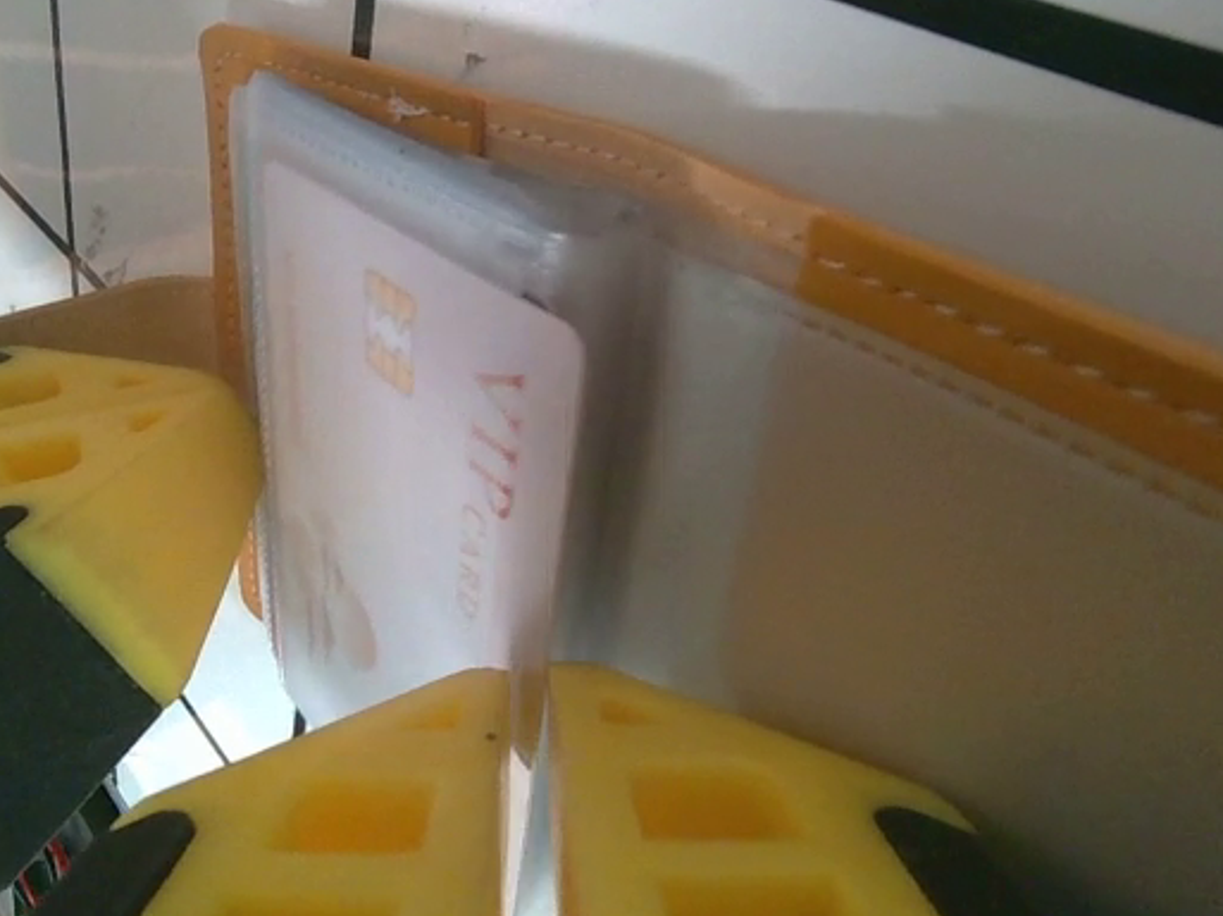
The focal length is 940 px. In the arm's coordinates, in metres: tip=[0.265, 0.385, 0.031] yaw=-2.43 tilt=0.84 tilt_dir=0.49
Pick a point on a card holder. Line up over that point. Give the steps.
Card holder: at (935, 509)
Going straight down, the gripper lands at: (643, 643)
Offset right in the picture ≈ 0.031 m
Offset up in the picture ≈ 0.028 m
Picture right, in the arm's axes = (cos(yaw), sin(yaw)) = (cos(-2.43), sin(-2.43)) = (-0.757, -0.653)
Picture up, in the arm's axes = (-sin(yaw), cos(yaw)) = (0.653, -0.757)
Move = offset right * picture right + offset up * picture up = 0.031 * (-0.757, -0.653) + 0.028 * (0.653, -0.757) = (-0.005, -0.041) m
Target = tip + move = (0.265, 0.385) + (-0.005, -0.041) = (0.260, 0.344) m
Distance to move = sqrt((-0.005)^2 + (-0.041)^2) = 0.041 m
Lined up to begin with (within 0.02 m)? 0.041 >= 0.02, so no
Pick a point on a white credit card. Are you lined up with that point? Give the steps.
White credit card: at (423, 390)
Going straight down, the gripper lands at: (643, 643)
Offset right in the picture ≈ -0.010 m
Offset up in the picture ≈ 0.033 m
Picture right, in the arm's axes = (cos(yaw), sin(yaw)) = (cos(-2.43), sin(-2.43)) = (-0.757, -0.653)
Picture up, in the arm's axes = (-sin(yaw), cos(yaw)) = (0.653, -0.757)
Move = offset right * picture right + offset up * picture up = -0.010 * (-0.757, -0.653) + 0.033 * (0.653, -0.757) = (0.029, -0.018) m
Target = tip + move = (0.265, 0.385) + (0.029, -0.018) = (0.294, 0.367) m
Distance to move = sqrt(0.029^2 + (-0.018)^2) = 0.034 m
Lined up (within 0.02 m)? 0.034 >= 0.02, so no
